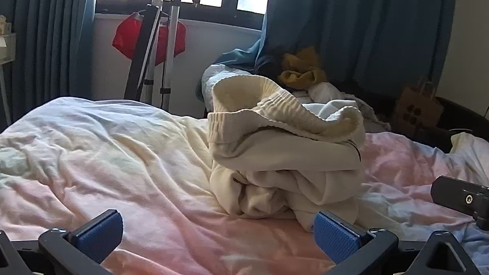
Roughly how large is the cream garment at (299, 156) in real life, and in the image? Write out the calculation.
True span ≈ 20.9 cm
Edges: (208, 140), (362, 167)
Span in pixels = √((362 - 208)² + (167 - 140)²) = 156 px
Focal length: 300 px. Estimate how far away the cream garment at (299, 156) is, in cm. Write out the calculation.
Distance = focal length × true span / span in pixels = 300 × 20.9 / 156 = 40.2 cm
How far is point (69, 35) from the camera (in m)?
1.47
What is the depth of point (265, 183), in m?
0.38
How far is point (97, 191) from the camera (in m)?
0.36
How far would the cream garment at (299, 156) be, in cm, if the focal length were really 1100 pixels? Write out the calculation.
Distance = focal length × true span / span in pixels = 1100 × 20.9 / 156 = 147.4 cm
